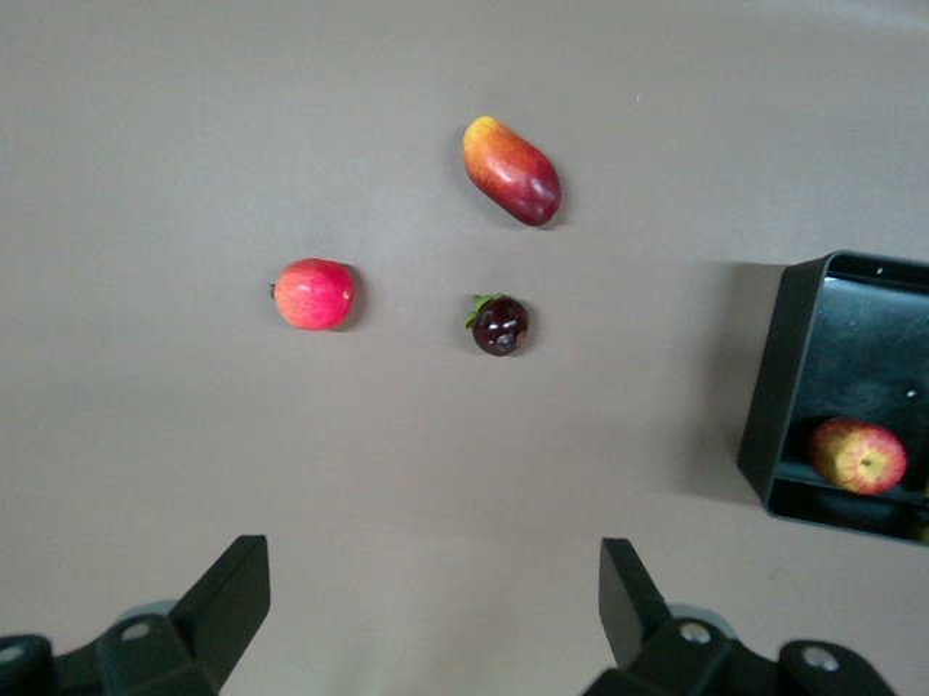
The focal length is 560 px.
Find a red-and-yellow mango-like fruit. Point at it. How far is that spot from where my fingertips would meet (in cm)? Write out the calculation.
Where the fingertips would meet: pixel (433, 566), depth ≈ 16.4 cm
Red-and-yellow mango-like fruit: pixel (511, 170), depth ≈ 53.2 cm
Ahead = object depth - fingertip depth = 53.2 - 16.4 = 36.8 cm
Right of the fingertips ≈ 5.1 cm
Down from the fingertips ≈ -23.7 cm
Straight-line distance = sqrt(ahead^2 + right^2 + down^2) = sqrt(36.8^2 + 5.1^2 + (-23.7)^2) = 44.1 cm
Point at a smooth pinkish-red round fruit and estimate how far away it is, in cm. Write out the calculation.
Pixel: (315, 295)
Edges: (272, 295), (356, 295)
Apparent size = 356 - 272 = 84 px
True size ≈ 8.5 cm
Distance = focal length * true size / apparent size = 560 * 8.5 / 84 = 56.7 cm
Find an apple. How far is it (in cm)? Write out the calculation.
Pixel: (857, 457)
Edges: (848, 490), (865, 423)
Apparent size = sqrt((865 - 848)^2 + (490 - 423)^2) = 69 px
True size ≈ 6.6 cm
Distance = focal length * true size / apparent size = 560 * 6.6 / 69 = 53.6 cm
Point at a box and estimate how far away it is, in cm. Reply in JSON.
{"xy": [777, 393], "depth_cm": 52.4}
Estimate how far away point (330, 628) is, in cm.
68.9
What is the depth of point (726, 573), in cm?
62.0
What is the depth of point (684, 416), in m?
0.602
